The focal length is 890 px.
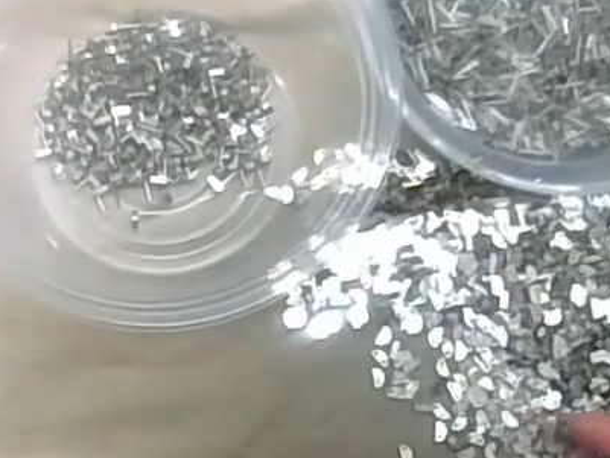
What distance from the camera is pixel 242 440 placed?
0.944 feet

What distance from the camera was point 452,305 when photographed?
0.30m

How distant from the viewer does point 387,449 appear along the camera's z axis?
29.3 cm

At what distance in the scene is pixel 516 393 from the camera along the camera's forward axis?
0.985ft

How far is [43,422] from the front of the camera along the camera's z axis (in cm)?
27.6

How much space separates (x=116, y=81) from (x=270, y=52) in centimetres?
5.4

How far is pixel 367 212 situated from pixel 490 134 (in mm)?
47

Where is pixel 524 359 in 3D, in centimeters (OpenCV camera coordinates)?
(6.9, 4.3, 30.0)

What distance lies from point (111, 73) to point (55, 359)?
98mm

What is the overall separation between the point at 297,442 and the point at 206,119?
11.1 centimetres

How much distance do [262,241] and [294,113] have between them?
0.05 metres

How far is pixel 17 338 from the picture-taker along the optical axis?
10.93 inches

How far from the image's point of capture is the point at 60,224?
0.943 feet

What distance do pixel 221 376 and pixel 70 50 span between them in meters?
0.12

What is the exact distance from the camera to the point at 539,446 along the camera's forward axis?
0.981 feet

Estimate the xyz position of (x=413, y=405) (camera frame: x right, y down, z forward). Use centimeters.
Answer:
(3.4, 5.8, 29.5)

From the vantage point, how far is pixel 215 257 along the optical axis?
292 millimetres

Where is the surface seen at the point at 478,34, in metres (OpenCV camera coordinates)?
(0.053, -0.062, 0.292)
